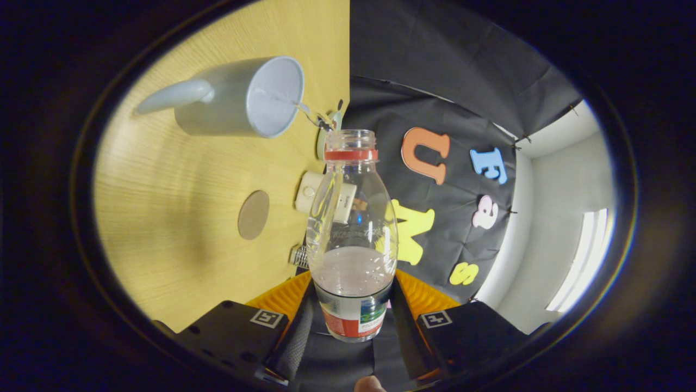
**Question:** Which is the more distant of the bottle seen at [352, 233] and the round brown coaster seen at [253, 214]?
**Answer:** the round brown coaster

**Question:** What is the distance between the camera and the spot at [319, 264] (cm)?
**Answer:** About 10.2 centimetres.

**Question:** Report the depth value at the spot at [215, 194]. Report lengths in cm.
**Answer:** I'd say 19.3 centimetres.

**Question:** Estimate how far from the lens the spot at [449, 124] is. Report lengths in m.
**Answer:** Depth: 0.899 metres.

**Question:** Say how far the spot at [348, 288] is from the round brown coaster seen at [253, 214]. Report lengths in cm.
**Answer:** Around 27.3 centimetres.

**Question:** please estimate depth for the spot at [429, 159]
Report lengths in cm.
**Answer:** Looks like 89.1 centimetres.

